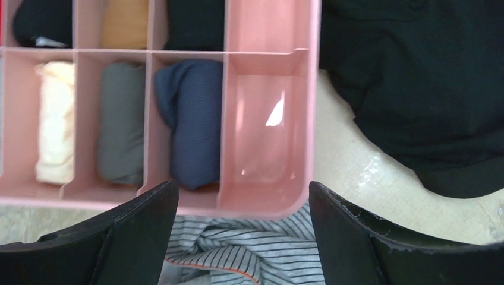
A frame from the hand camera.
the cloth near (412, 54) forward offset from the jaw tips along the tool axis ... 0.110 meters
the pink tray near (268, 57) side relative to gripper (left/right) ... right
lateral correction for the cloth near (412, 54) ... 0.134 meters right
